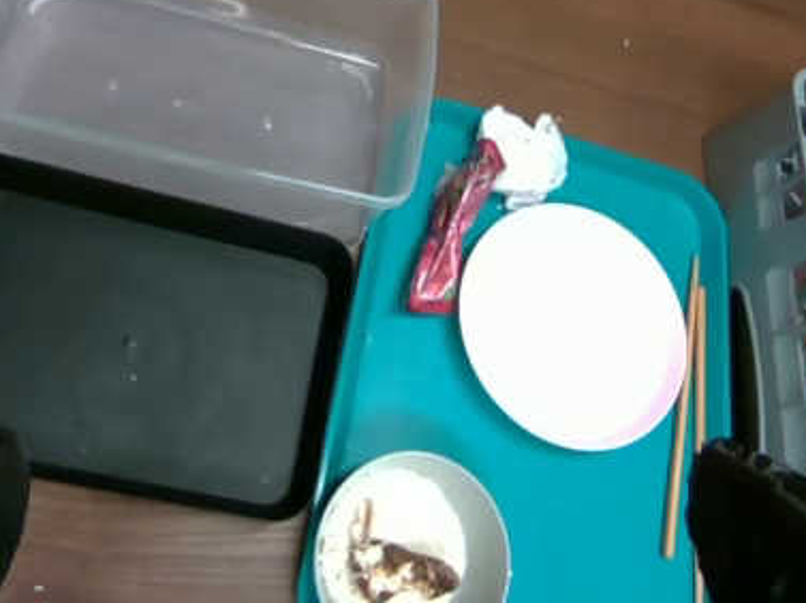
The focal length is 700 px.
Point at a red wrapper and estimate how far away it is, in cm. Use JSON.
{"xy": [460, 195], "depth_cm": 51.1}
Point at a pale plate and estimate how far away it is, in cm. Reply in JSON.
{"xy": [569, 311], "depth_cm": 54.1}
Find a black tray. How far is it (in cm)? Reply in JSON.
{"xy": [114, 315], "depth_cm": 46.1}
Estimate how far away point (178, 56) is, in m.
0.539
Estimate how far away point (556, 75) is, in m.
0.631
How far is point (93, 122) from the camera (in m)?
0.503
